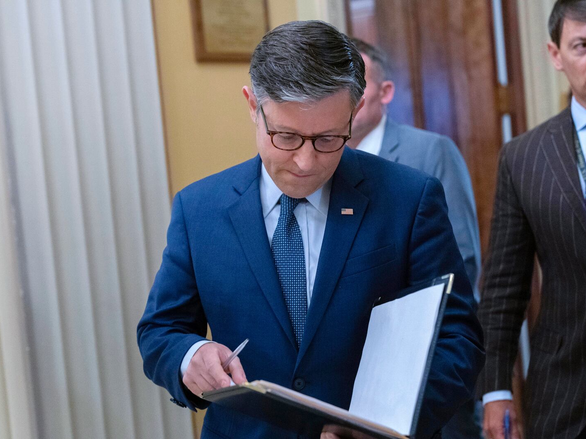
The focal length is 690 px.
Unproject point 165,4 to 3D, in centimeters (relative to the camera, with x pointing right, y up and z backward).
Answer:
(-54, 92, -294)

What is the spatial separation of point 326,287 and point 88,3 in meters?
1.68

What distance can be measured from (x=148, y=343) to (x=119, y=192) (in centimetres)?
120

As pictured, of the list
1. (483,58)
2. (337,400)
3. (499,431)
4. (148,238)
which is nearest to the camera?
(337,400)

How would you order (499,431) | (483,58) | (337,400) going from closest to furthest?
(337,400) < (499,431) < (483,58)

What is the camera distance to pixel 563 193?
7.12 ft

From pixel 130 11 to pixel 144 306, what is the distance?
117 cm

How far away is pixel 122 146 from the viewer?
2.68 meters

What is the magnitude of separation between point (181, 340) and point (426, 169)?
1.81 m

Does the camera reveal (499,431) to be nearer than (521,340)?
Yes

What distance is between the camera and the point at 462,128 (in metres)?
4.04

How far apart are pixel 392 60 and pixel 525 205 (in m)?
2.10

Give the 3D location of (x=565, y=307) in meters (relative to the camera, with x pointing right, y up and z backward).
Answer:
(0.87, -0.28, -2.19)

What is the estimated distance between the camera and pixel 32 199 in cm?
247

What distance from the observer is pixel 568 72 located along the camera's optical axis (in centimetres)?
229

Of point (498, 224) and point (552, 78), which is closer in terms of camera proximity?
point (498, 224)

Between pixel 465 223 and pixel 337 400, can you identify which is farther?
pixel 465 223

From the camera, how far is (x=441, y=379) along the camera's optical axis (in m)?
1.40

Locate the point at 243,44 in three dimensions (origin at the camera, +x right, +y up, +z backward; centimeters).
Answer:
(-23, 80, -315)

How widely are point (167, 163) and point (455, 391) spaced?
1775 millimetres

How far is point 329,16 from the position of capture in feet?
12.1

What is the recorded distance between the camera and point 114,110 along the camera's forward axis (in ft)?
8.75

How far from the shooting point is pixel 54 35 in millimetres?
2520
